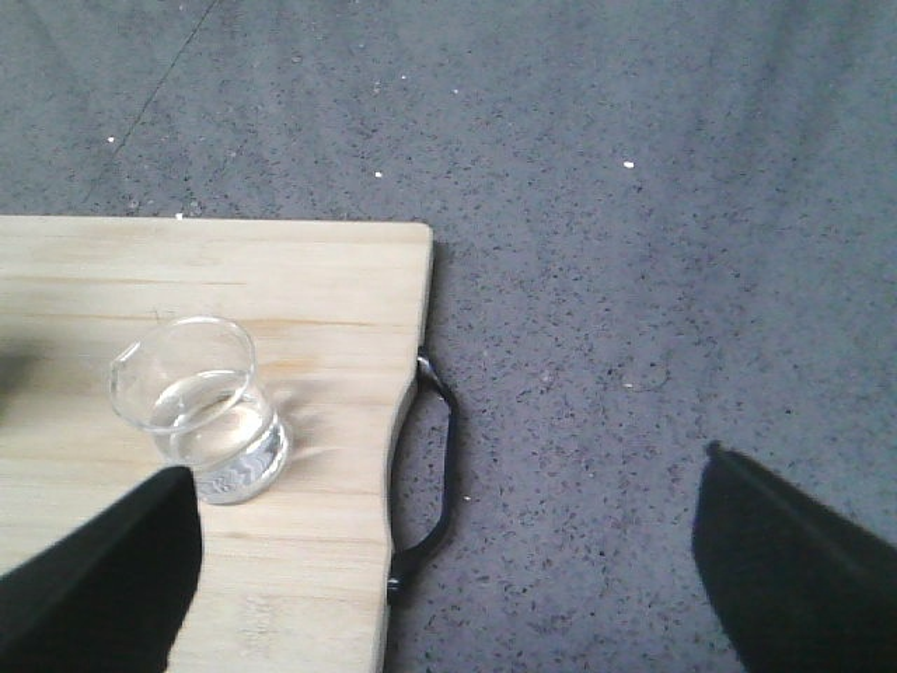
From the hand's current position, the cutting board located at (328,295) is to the left.
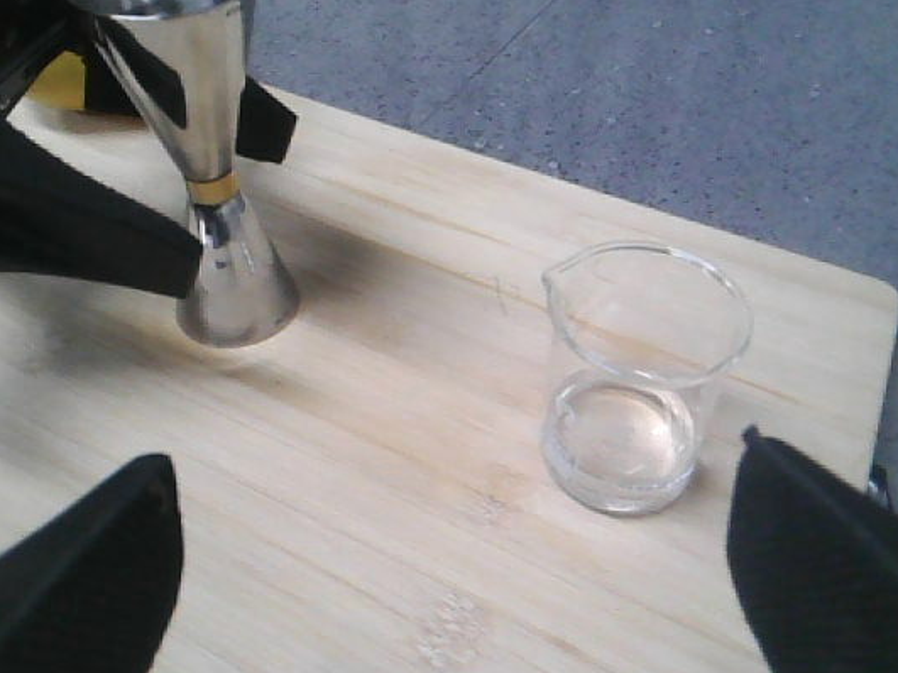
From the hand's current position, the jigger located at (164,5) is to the left.
